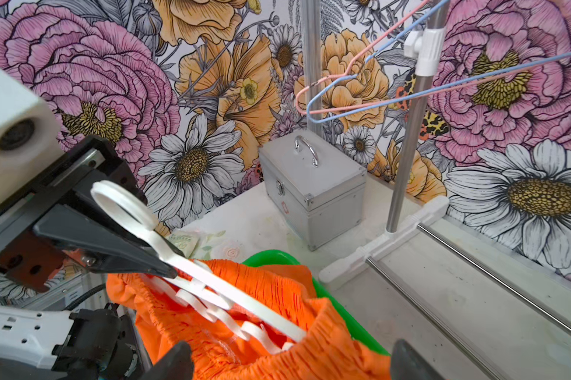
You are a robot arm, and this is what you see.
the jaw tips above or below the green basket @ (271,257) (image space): below
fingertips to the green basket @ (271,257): 0.403 m
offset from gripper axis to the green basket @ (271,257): left by 0.042 m, down by 0.212 m
